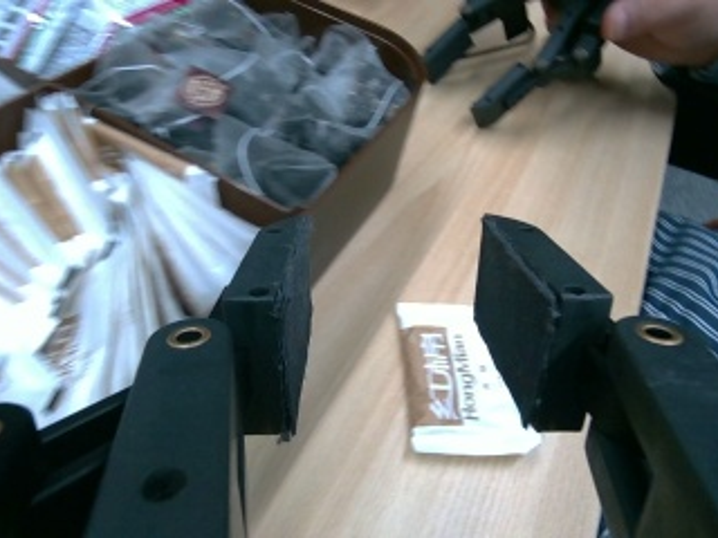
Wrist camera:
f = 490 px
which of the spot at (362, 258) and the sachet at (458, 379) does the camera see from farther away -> Farther: the spot at (362, 258)
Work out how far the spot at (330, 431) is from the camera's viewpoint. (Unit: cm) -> That's 18.3 cm.
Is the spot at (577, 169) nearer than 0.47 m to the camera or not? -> yes
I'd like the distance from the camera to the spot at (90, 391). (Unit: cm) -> Maybe 13.6 cm.
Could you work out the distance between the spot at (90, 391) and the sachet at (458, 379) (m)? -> About 0.133 m, straight-line.
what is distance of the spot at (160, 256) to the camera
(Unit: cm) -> That's 15.5 cm.
